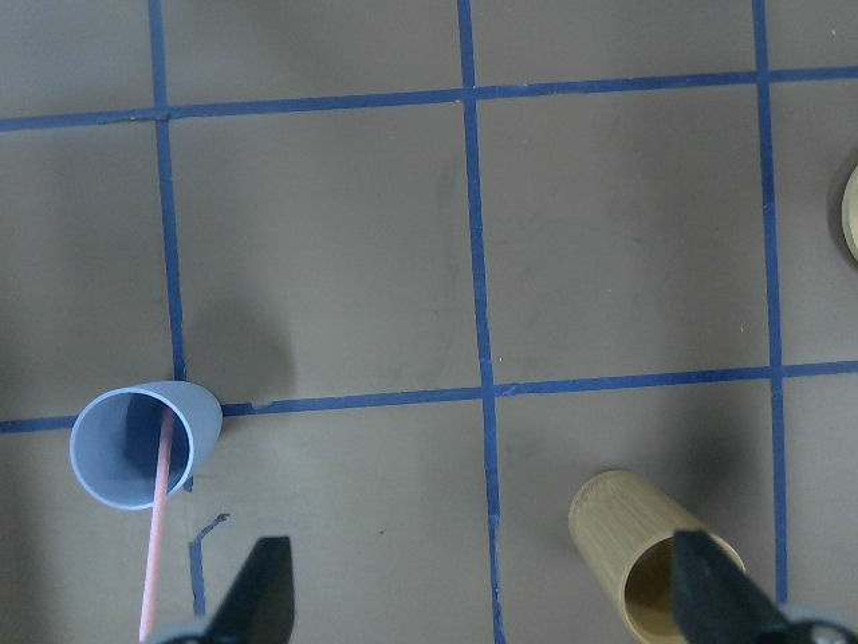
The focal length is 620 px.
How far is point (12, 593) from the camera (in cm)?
50.3
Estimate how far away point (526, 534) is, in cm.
51.1
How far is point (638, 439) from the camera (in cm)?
51.0
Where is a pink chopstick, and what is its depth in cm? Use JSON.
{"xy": [162, 475], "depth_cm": 41.5}
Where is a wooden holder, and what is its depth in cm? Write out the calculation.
Position in the image: (624, 522)
Edge pixels: (609, 594), (680, 506)
Span in the image = sqrt((680 - 609)^2 + (594 - 506)^2) = 113 px
Physical span ≈ 7.8 cm
Distance from the camera = focal length * physical span / span in the image = 620 * 7.8 / 113 = 42.8 cm
